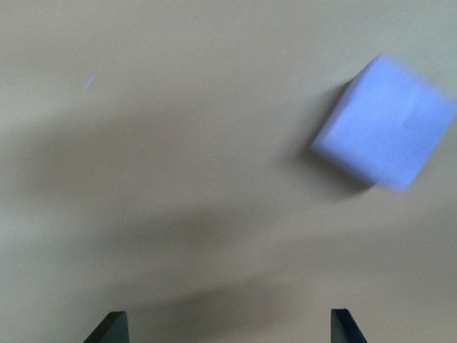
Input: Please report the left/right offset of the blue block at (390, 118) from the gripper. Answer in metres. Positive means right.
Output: 0.095
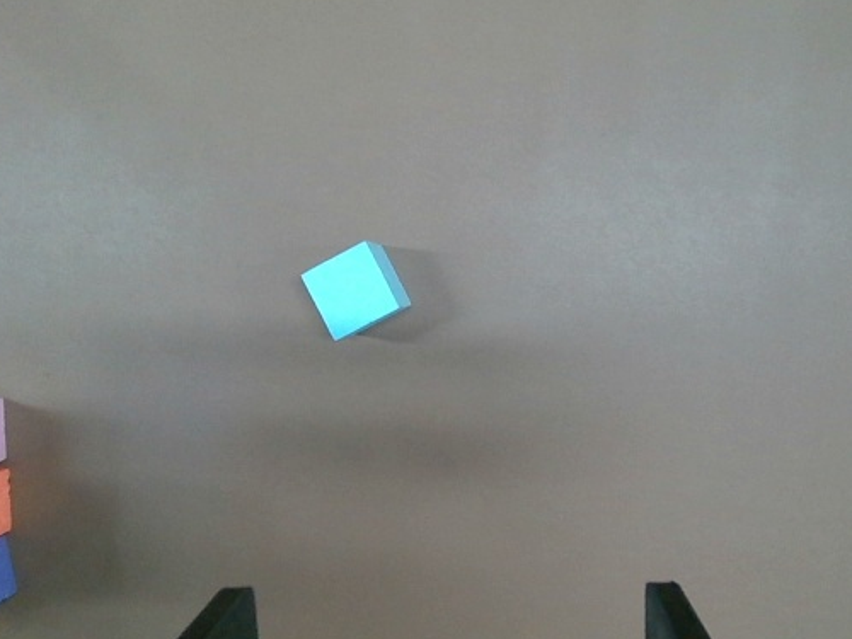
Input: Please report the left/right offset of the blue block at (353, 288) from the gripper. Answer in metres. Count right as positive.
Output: -0.097
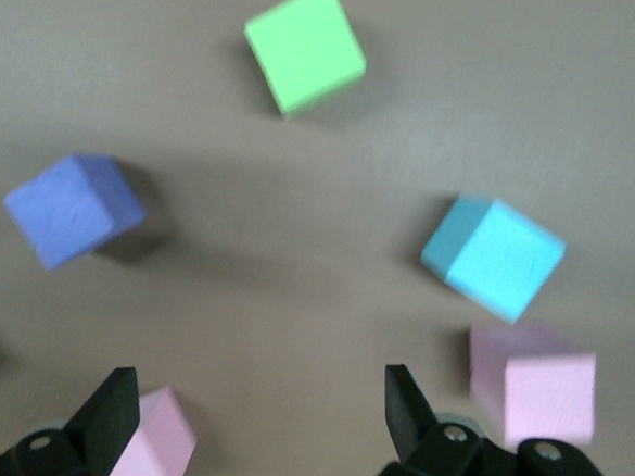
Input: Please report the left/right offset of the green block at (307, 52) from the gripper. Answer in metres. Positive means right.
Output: 0.023
